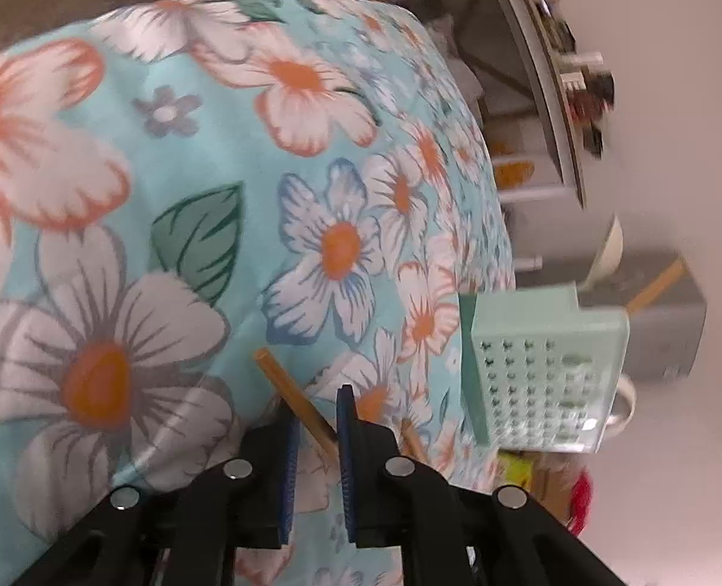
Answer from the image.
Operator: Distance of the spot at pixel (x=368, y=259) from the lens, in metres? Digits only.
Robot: 0.138
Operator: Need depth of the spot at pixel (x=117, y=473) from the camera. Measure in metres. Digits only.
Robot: 0.055
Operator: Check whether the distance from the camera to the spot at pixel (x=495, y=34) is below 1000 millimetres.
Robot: Nope
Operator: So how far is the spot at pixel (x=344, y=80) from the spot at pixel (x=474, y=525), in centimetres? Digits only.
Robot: 15.4
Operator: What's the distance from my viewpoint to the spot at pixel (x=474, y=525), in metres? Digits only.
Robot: 0.064
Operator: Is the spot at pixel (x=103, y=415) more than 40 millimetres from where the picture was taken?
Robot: Yep
